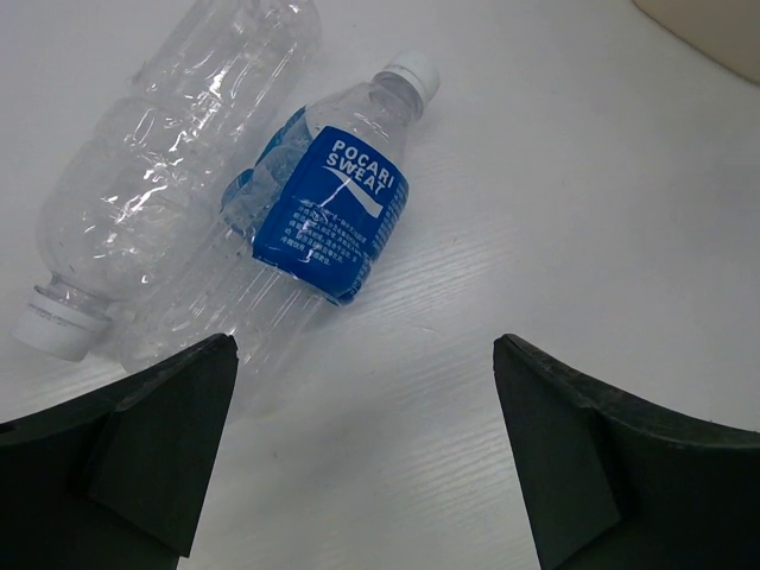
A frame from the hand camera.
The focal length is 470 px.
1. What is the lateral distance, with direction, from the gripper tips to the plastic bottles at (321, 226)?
left: 0.020 meters
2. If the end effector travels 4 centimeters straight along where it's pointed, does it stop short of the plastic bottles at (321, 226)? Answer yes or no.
yes
